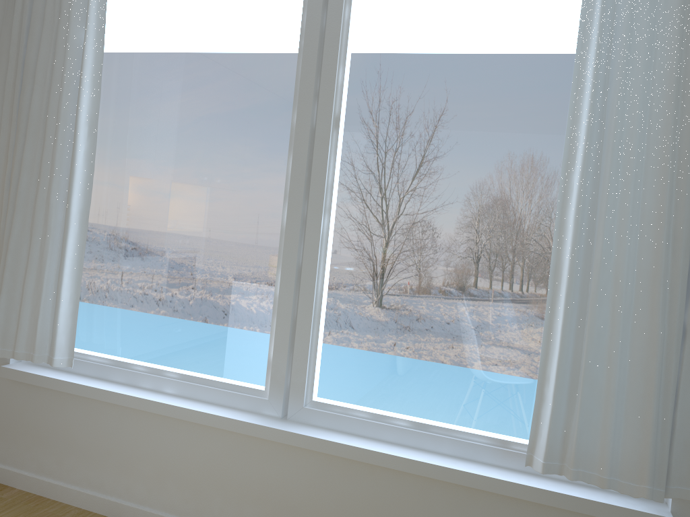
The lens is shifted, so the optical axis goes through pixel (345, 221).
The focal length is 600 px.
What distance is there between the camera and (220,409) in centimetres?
241

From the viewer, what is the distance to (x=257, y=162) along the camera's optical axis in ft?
8.14

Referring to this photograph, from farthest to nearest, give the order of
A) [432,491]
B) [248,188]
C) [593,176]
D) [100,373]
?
[100,373] → [248,188] → [432,491] → [593,176]

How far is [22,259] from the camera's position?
2607 mm

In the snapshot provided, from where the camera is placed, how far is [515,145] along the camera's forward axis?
7.06ft

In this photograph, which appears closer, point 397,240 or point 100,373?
point 397,240

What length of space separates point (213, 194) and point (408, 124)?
881mm

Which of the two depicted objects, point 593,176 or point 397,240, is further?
point 397,240

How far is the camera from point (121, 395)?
249cm

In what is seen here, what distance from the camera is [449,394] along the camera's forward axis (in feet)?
7.21

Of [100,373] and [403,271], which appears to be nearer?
[403,271]

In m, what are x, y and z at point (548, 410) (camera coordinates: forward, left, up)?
(1.92, -0.65, -0.61)

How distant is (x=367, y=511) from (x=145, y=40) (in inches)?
85.6

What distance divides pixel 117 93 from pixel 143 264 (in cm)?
79

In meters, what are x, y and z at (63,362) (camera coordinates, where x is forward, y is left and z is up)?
(2.55, 1.21, -0.61)

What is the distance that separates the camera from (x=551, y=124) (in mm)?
2115

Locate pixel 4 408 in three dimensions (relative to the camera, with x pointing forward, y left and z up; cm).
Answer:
(275, 157, -87)

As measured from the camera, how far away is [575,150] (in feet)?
6.47

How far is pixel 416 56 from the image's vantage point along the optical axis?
228 centimetres

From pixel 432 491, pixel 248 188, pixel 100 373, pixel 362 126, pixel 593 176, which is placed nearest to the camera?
pixel 593 176

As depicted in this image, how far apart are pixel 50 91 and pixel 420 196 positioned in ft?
5.50

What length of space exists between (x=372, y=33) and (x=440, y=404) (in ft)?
4.73

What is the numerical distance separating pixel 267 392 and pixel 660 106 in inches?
69.1
